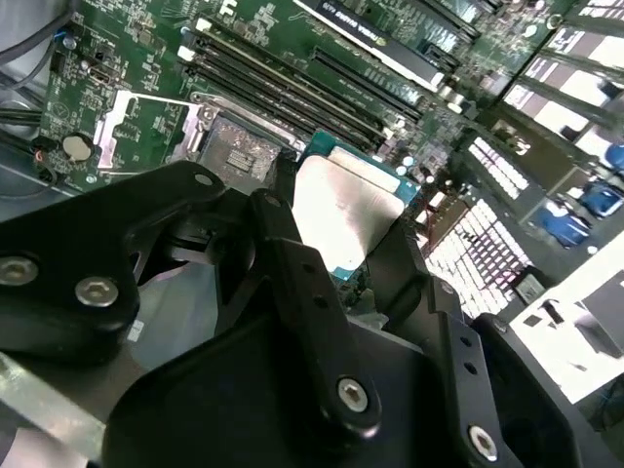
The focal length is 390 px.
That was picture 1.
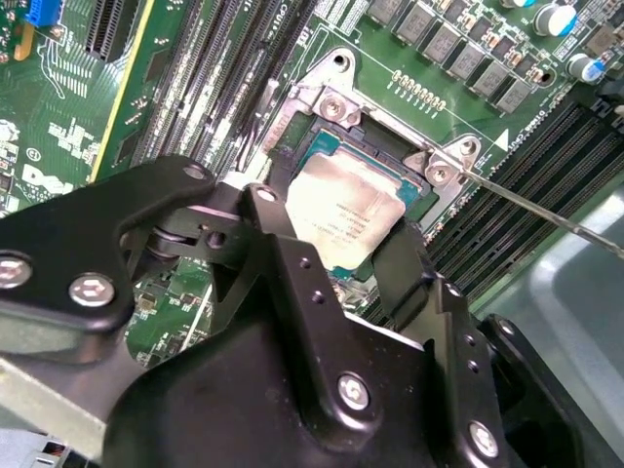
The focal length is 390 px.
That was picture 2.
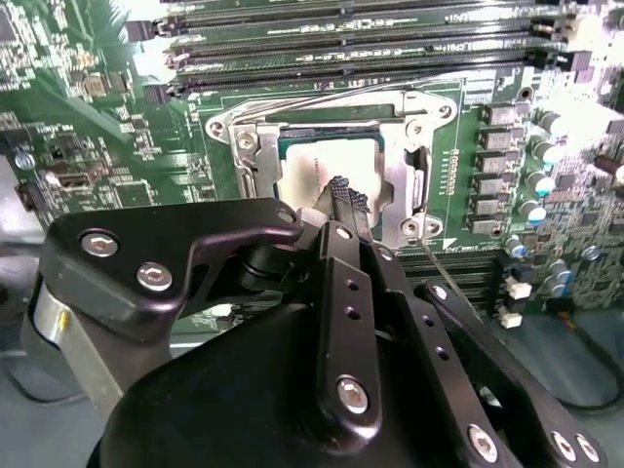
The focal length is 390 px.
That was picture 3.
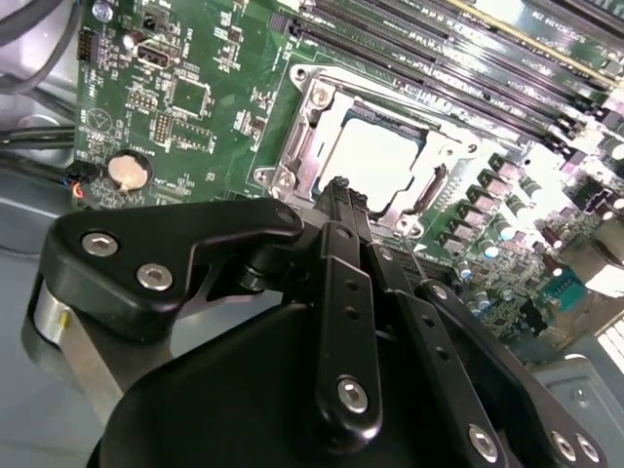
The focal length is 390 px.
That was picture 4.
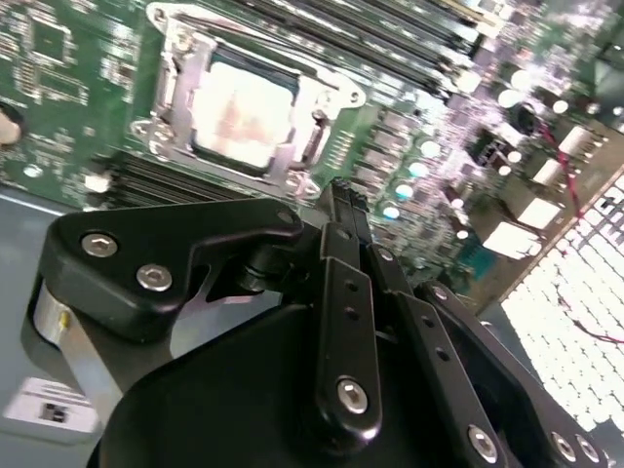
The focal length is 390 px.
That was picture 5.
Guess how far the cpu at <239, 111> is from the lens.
around 183 mm

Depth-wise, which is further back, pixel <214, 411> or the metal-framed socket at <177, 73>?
the metal-framed socket at <177, 73>

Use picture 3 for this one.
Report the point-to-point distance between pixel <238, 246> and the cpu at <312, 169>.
around 73 mm

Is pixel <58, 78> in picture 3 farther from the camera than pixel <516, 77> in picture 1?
no

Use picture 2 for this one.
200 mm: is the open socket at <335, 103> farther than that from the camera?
no

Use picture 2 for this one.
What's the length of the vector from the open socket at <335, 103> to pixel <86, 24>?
around 83 mm

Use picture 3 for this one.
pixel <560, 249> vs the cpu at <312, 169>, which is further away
pixel <560, 249>

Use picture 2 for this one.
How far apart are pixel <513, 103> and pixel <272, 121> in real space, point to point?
around 81 mm

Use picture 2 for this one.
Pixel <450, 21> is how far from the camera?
around 119 mm

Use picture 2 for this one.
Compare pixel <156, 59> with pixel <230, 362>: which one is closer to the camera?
pixel <230, 362>

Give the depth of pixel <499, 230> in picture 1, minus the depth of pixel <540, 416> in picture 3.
169 mm

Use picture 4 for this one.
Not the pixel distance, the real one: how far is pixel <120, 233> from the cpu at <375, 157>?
around 139 mm

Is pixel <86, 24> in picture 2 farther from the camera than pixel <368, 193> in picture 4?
no

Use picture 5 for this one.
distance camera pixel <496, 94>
around 181 mm

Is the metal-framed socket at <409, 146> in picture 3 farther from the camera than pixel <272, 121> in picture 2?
yes

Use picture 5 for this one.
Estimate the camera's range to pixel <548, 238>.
around 193 mm

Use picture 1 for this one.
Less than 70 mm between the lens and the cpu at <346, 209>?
no

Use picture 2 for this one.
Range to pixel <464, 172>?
around 141 mm

